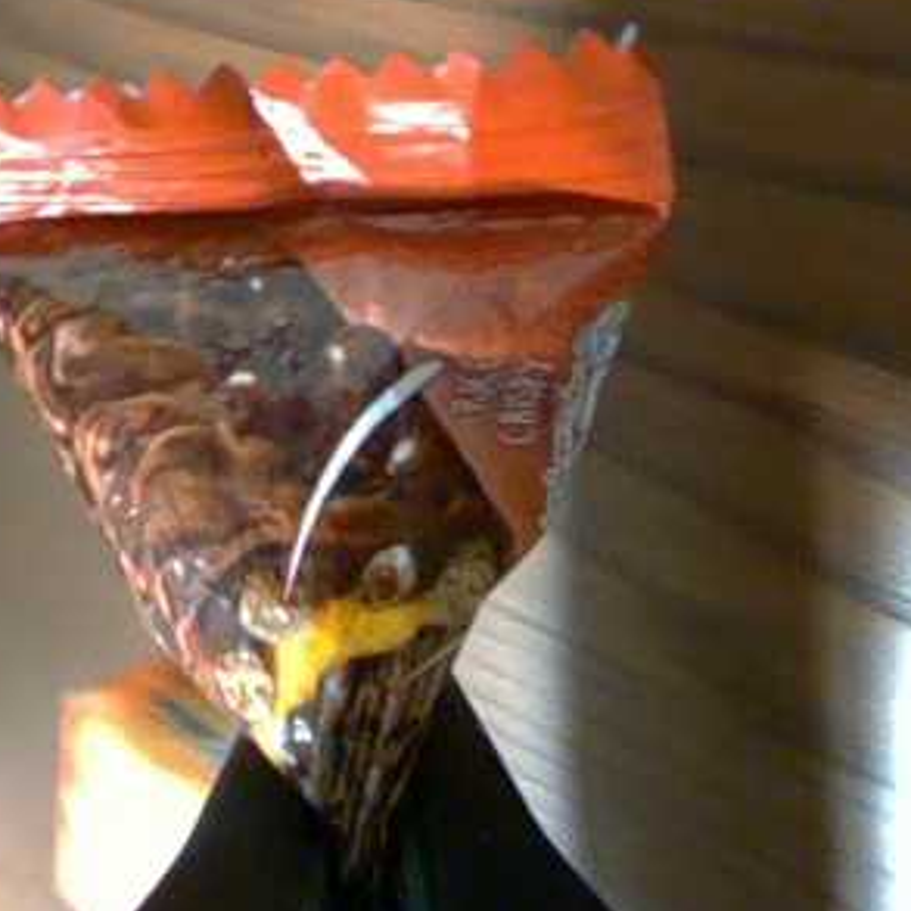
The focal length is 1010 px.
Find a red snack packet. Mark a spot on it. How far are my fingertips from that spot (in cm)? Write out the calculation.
Where the fingertips would meet: at (337, 730), depth ≈ 9.5 cm
Red snack packet: at (296, 275), depth ≈ 7.9 cm
Forward = object depth − fingertip depth = 7.9 − 9.5 = -1.6 cm
Right of the fingertips ≈ -0.3 cm
Down from the fingertips ≈ -4.1 cm
Distance = √(forward² + right² + down²) = √((-1.6)² + (-0.3)² + (-4.1)²) = 4.4 cm
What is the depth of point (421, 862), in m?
0.06
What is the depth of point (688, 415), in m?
0.11
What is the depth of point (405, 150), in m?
0.08
